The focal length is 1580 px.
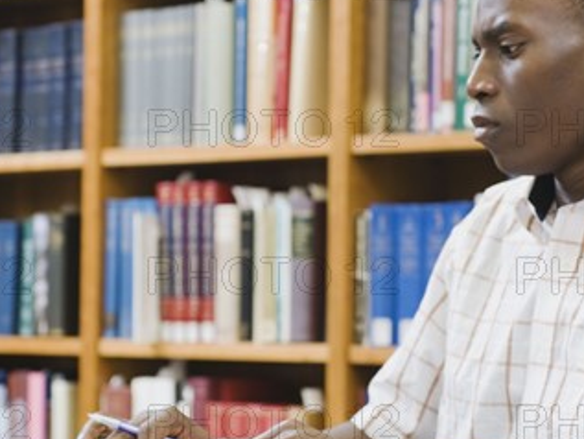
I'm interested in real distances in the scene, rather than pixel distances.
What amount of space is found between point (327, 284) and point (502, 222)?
0.78 m

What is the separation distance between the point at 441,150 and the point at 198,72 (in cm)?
55

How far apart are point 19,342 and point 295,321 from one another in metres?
0.62

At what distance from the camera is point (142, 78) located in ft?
9.64

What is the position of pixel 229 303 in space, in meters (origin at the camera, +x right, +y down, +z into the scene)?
(-0.11, 0.15, 2.77)

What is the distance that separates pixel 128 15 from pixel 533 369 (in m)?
1.45

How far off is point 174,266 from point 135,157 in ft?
0.71

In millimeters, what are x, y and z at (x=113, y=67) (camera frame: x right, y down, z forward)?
(-337, -287, 2986)

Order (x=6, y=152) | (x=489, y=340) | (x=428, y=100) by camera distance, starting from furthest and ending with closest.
(x=6, y=152)
(x=428, y=100)
(x=489, y=340)

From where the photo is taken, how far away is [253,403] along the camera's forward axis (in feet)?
9.44

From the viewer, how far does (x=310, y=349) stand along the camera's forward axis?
8.71 ft

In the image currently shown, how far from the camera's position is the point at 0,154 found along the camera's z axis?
3157mm

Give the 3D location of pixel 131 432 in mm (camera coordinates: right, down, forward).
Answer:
(-167, 222, 1644)

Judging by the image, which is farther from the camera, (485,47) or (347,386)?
(347,386)

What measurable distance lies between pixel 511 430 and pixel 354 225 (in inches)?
35.4

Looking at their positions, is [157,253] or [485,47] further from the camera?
[157,253]

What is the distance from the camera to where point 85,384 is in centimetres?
293

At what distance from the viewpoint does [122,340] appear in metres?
2.89

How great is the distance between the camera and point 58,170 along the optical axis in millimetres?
3150

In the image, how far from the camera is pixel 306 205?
8.88 feet

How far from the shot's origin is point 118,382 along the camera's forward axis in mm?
2923

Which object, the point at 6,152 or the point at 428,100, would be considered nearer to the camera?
the point at 428,100

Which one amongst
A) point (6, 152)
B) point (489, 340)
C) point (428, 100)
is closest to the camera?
point (489, 340)
